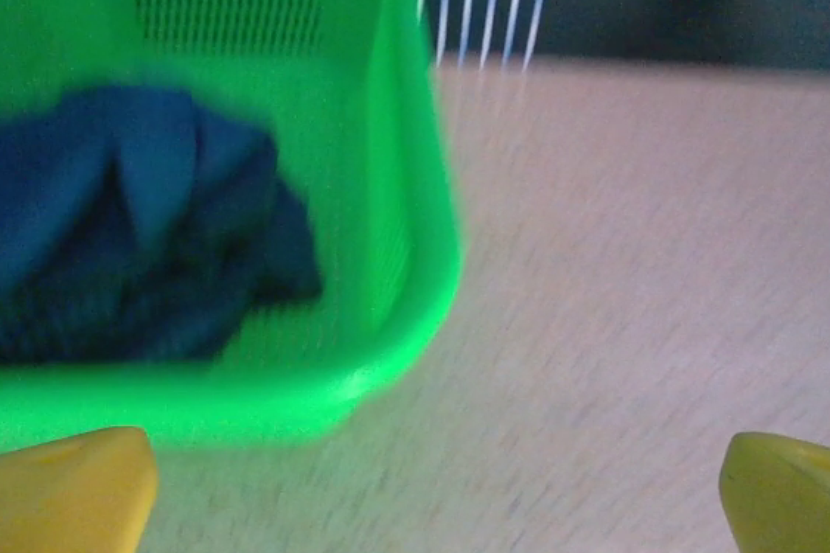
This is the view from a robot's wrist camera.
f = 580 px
[request] For the gripper to line up with the basket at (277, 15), what vertical move in the gripper's own frame is needed? (Unit: millimeters) Reply in plain English.
[reply] Move 36 mm up.
[request] Check: the cloth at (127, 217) lies to the left of the end effector? Yes or no?
[reply] yes
[request] Along the viewing direction, how far away is the cloth? (Unit: millimeters) Reply in plain English.
[reply] The cloth sits about 194 mm away.
[request] how far sideways is the basket from the tool tip
(Unit: millimeters) Reply in plain English.
[reply] Should be 118 mm left.
[request] remaining TCP advance to the basket? (Unit: millimeters) Reply in plain English.
[reply] 382 mm.
